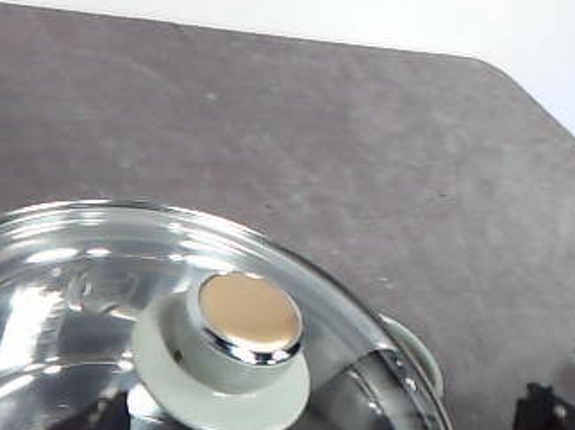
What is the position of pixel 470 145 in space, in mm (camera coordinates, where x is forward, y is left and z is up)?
(946, -215, 82)

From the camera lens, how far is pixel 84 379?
37.9cm

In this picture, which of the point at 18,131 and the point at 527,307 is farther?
the point at 527,307

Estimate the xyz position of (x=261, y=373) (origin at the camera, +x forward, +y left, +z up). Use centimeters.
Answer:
(28.6, 0.9, -5.7)

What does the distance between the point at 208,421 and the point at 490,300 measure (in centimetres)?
48.2

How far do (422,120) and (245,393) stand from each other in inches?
27.46

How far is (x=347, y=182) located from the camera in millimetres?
773

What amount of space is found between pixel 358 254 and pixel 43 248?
37.2 cm

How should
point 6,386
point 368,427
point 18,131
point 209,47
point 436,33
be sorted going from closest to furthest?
point 6,386
point 368,427
point 18,131
point 209,47
point 436,33

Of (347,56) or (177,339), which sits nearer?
(177,339)

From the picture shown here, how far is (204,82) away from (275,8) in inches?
6.76

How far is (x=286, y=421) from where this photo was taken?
294 millimetres

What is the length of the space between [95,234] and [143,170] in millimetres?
294

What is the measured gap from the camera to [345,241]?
699 millimetres

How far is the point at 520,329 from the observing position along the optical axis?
0.701 meters

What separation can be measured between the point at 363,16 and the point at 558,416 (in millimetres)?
945

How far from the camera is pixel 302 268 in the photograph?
0.418 metres

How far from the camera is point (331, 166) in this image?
30.86 inches

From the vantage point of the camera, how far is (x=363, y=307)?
41.9cm

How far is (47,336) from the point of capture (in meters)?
0.370

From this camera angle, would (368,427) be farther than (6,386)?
Yes

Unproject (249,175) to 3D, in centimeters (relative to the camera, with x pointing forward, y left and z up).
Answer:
(71.7, 3.4, 3.4)

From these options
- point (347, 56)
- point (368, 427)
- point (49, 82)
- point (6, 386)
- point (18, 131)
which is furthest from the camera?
point (347, 56)
